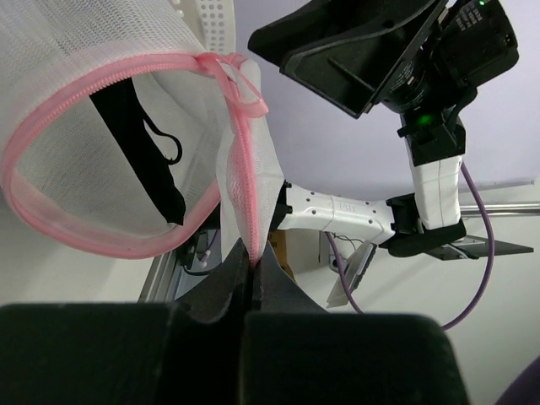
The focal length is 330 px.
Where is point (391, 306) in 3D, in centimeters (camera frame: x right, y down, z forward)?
(42.7, 35.5, 114.5)

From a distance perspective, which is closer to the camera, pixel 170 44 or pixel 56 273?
pixel 170 44

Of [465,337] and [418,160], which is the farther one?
[465,337]

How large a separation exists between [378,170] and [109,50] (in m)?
0.80

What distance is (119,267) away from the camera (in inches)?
12.35

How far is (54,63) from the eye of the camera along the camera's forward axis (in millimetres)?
102

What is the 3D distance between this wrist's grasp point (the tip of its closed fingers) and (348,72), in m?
0.15

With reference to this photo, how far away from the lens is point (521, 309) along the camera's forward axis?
1.08m

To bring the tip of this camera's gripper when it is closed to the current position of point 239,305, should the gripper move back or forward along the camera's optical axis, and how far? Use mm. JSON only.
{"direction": "back", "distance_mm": 73}

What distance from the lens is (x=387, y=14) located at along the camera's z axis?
0.22 meters

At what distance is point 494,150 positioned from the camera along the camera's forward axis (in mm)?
806

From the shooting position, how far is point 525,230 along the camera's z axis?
87.2 centimetres

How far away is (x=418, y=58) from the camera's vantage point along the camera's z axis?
0.951 feet

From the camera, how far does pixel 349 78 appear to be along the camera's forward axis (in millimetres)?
237

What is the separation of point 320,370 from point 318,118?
2.450 ft

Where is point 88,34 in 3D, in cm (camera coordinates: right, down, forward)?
(-5.8, -5.5, 10.5)

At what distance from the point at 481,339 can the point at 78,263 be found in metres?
1.40

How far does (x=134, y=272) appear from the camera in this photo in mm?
345

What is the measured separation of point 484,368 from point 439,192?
1299mm

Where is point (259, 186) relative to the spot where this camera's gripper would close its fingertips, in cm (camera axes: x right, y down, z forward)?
(0.3, -2.4, -3.2)

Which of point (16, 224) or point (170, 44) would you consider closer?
point (170, 44)

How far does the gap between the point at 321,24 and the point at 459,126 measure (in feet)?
0.65

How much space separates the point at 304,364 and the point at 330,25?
0.919ft

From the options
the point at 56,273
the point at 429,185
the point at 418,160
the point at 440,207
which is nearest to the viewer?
the point at 56,273

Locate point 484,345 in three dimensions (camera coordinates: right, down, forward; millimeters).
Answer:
(809, 527, 1222)

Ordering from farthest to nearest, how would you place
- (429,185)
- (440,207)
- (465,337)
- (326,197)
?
1. (465,337)
2. (326,197)
3. (440,207)
4. (429,185)

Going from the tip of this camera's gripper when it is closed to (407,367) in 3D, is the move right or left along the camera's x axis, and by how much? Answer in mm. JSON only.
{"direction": "right", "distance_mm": 18}
